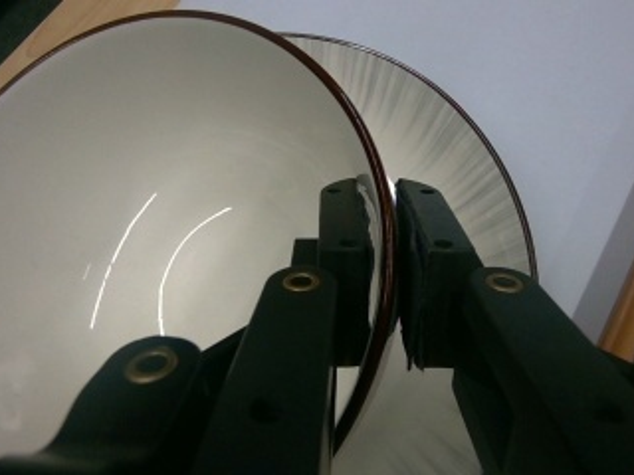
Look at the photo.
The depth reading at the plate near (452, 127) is 137 millimeters.
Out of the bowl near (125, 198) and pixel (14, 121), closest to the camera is pixel (14, 121).
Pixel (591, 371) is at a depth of 53 millimeters.
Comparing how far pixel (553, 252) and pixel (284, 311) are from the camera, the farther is pixel (553, 252).
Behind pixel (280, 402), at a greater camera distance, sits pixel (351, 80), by 104 millimeters.
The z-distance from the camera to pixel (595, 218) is 146 millimeters.
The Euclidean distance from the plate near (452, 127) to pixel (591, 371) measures 100 millimeters.
